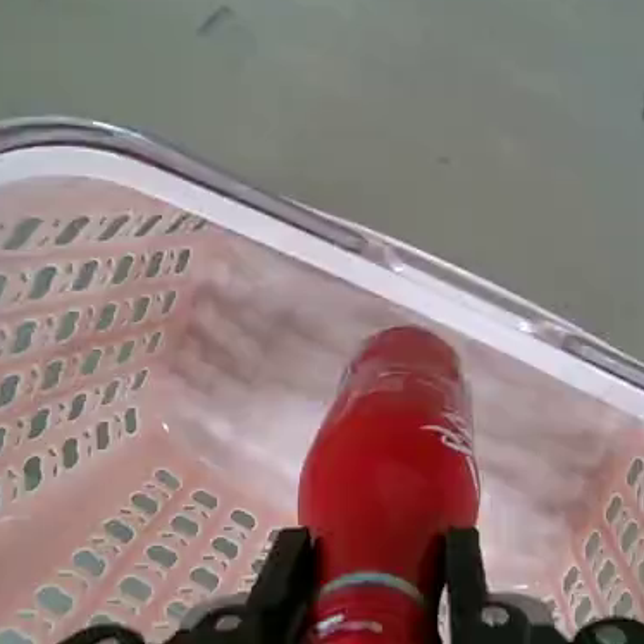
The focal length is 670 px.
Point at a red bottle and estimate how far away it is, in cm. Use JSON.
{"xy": [384, 474], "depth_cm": 15.6}
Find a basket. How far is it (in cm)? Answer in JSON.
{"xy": [23, 336], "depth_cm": 23.1}
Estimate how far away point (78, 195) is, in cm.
19.2
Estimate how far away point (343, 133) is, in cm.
32.0
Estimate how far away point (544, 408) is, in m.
0.34
